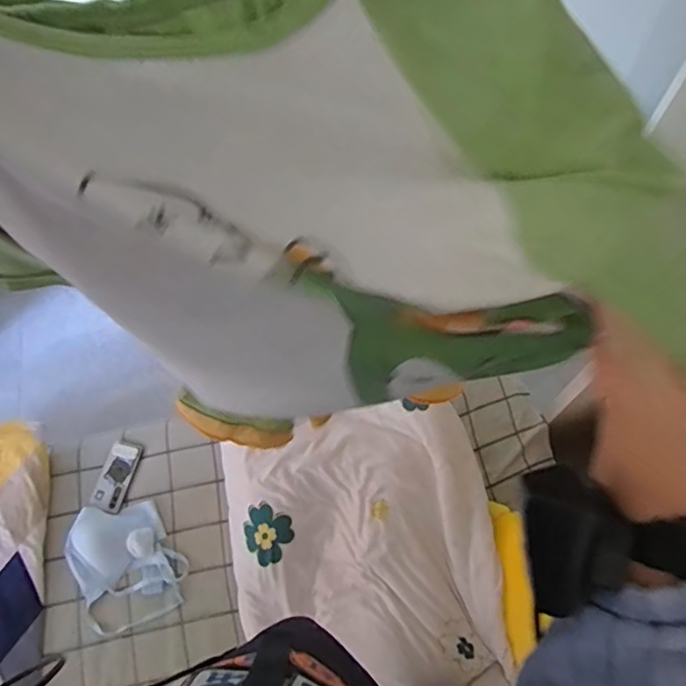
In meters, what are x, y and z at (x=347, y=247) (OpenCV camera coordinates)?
(0.003, -0.052, 0.305)

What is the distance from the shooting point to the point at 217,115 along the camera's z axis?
1.014ft

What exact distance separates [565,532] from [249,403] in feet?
0.891

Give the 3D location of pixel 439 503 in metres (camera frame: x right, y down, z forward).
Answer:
(0.206, 0.341, 1.190)

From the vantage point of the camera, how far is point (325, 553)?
119.6cm

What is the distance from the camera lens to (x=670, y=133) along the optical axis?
193.9cm

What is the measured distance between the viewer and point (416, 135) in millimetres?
287

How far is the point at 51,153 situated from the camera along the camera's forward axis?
34.2 centimetres

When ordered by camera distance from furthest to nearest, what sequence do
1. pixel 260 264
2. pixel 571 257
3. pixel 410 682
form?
1. pixel 410 682
2. pixel 260 264
3. pixel 571 257

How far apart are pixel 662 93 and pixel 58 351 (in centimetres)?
226.2

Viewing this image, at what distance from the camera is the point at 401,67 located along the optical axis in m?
0.280

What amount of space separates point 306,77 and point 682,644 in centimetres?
32.3

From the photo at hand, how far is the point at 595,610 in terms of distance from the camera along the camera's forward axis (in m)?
0.265

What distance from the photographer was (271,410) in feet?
1.464

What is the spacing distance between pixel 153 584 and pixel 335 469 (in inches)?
18.71

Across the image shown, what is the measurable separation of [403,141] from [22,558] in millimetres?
1307

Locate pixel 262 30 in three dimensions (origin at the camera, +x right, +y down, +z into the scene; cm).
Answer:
(-4.1, -16.1, 28.7)

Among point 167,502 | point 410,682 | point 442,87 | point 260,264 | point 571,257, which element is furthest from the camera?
point 167,502

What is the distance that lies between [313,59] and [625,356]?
0.707 ft

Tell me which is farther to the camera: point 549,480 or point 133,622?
point 133,622

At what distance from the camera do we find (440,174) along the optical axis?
11.31 inches

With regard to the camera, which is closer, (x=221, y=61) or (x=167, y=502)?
(x=221, y=61)

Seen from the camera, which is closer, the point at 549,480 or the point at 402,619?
the point at 549,480
